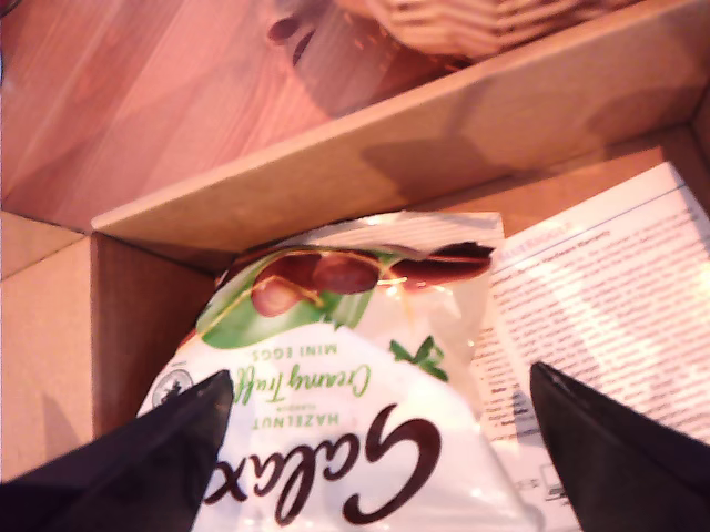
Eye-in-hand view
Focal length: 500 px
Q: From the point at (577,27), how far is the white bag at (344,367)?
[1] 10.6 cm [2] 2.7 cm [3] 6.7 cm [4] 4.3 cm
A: [1] 10.6 cm
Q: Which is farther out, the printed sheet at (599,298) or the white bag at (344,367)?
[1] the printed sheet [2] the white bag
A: [1] the printed sheet
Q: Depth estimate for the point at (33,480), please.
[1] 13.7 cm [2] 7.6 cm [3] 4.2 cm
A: [2] 7.6 cm
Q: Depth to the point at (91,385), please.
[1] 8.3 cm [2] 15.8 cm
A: [2] 15.8 cm
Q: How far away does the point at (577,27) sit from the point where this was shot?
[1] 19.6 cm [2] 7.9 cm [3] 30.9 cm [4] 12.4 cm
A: [4] 12.4 cm
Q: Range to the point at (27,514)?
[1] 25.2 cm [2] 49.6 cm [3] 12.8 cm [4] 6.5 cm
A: [4] 6.5 cm
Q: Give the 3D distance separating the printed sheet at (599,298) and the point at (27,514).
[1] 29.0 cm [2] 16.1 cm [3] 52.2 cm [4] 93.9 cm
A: [2] 16.1 cm
